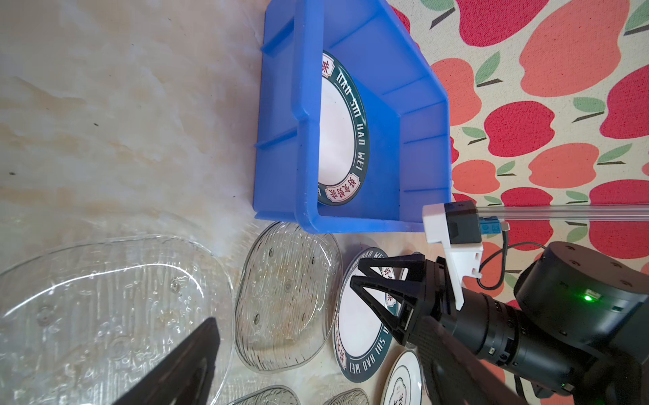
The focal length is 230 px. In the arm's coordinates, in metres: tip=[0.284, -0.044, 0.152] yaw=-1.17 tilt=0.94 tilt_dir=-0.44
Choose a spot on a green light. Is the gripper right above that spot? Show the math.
Green light: pixel (587, 298)
Where the gripper would land: (197, 276)
Error right in the image ≈ 0.193 m
Error up in the image ≈ -0.012 m
Image right, in the arm's axes = (cos(yaw), sin(yaw)) = (cos(-1.17), sin(-1.17)) = (0.390, -0.921)
Image up, in the arm's axes = (-sin(yaw), cos(yaw)) = (0.921, 0.390)
Move = error right × image right + error up × image up = 0.193 × (0.390, -0.921) + (-0.012) × (0.921, 0.390) = (0.064, -0.182) m
Target = tip + move = (0.284, -0.044) + (0.064, -0.182) = (0.348, -0.226) m
Length of the move = √(0.064² + (-0.182)²) = 0.193 m
Lined up (within 0.02 m)? 0.193 ≥ 0.02, so no
